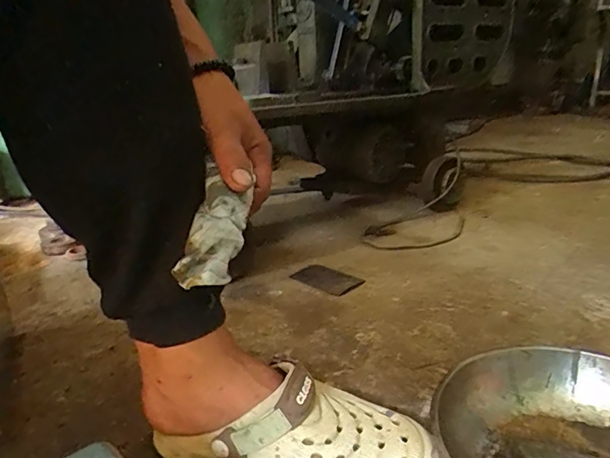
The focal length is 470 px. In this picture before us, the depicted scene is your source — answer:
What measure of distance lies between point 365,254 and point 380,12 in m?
0.704

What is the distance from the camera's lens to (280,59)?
3.997 feet

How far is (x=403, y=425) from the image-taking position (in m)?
0.384

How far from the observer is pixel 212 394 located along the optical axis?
0.373 metres

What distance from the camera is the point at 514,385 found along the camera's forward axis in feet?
1.551

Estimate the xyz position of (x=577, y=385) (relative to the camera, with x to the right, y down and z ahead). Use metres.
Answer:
(0.266, 0.153, 0.461)

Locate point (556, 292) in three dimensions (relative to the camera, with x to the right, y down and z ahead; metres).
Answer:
(0.377, 0.095, 0.705)

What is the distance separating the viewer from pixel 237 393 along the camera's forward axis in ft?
1.220

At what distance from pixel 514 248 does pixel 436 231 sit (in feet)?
0.617

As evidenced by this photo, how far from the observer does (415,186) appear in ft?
4.750

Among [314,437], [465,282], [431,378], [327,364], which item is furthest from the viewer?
[465,282]

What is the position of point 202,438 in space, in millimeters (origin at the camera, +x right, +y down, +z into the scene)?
(-84, 171, 386)

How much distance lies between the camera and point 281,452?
0.357m

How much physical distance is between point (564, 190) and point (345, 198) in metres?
0.600

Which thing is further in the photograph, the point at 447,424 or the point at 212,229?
the point at 447,424

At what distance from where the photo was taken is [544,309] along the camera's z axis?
655mm

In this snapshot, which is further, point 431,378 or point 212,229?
point 431,378

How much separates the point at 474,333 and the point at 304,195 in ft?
2.717

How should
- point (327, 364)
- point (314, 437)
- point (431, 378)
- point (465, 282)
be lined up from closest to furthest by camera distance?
point (314, 437) → point (431, 378) → point (327, 364) → point (465, 282)

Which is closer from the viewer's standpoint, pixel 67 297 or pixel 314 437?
pixel 314 437

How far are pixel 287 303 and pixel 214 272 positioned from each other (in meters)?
0.442

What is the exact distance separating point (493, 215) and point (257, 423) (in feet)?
3.134

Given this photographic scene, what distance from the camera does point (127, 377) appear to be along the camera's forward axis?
0.581m
